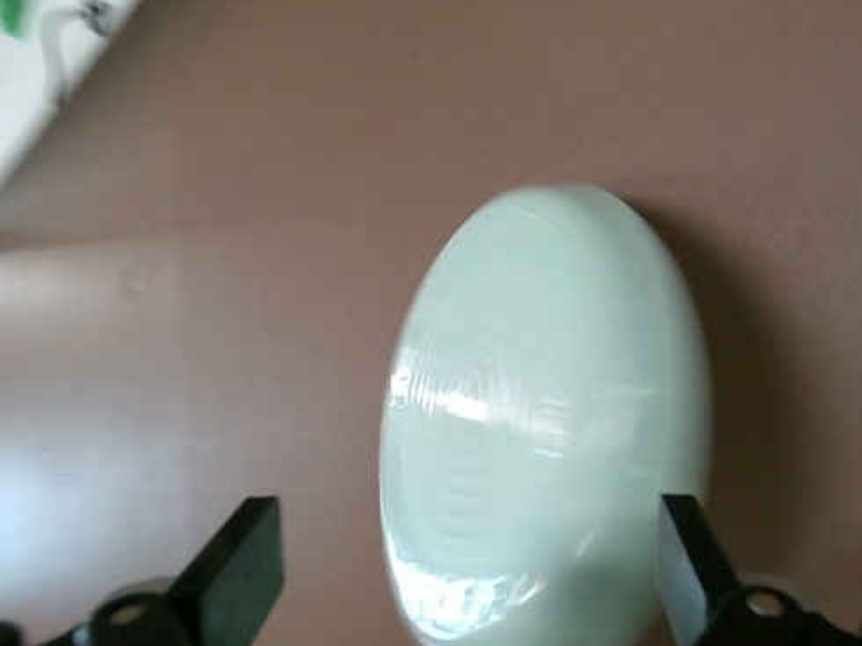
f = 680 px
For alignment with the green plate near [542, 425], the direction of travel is right.
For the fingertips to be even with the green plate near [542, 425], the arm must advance 3.0 inches.
